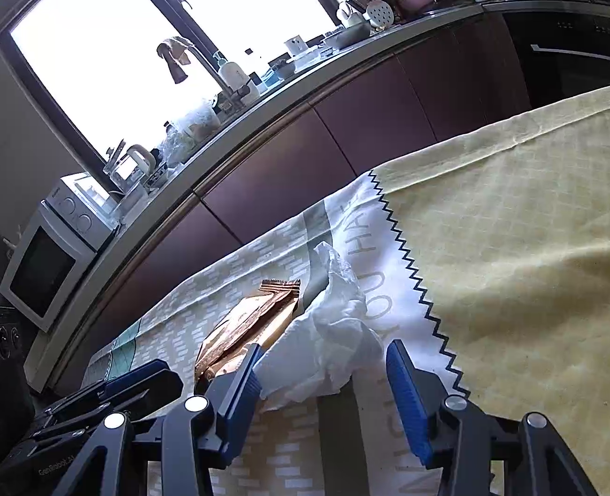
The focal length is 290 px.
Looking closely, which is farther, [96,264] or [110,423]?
[96,264]

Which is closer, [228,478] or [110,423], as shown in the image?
[110,423]

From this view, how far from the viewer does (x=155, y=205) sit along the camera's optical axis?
21.67 inches

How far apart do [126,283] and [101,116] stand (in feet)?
2.914

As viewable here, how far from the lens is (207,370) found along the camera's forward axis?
0.506ft

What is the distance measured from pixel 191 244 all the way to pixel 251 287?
42.6cm

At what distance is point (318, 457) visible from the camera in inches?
4.39

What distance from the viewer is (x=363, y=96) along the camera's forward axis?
2.222 feet

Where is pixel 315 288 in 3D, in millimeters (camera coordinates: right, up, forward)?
(7, -26, 184)

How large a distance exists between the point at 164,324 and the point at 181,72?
80.4cm

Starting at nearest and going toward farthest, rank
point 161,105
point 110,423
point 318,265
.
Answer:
1. point 110,423
2. point 318,265
3. point 161,105

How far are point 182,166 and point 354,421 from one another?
687 mm

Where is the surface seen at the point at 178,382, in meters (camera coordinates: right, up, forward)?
(-0.073, -0.073, 0.139)

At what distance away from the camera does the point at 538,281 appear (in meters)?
0.104

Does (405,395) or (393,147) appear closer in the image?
(405,395)

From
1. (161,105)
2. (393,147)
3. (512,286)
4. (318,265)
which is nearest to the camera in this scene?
(512,286)

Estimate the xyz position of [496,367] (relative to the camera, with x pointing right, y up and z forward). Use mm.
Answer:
(81, -49, 95)

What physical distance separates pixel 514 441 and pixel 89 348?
808 millimetres

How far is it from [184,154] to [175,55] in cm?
36.2

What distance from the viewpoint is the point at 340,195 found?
249 millimetres

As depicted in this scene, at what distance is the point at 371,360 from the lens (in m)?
0.125

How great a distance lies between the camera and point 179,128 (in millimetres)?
946

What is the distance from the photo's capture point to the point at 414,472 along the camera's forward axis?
0.084m
